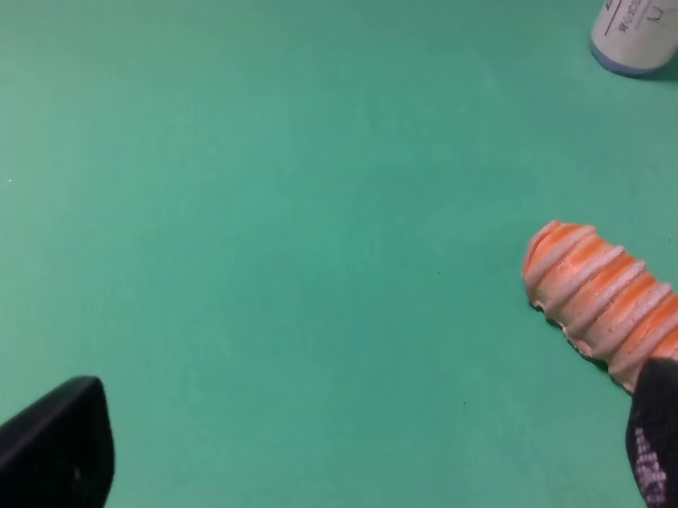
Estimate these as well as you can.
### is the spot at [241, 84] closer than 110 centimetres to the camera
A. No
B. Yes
B

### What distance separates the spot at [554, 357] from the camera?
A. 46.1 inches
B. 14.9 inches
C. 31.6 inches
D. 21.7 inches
B

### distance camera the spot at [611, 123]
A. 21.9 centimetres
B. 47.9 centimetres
B

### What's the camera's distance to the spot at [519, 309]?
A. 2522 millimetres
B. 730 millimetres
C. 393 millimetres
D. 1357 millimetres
C

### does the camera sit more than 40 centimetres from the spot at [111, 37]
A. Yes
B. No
A

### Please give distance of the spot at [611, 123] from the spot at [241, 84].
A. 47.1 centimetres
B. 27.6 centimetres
B

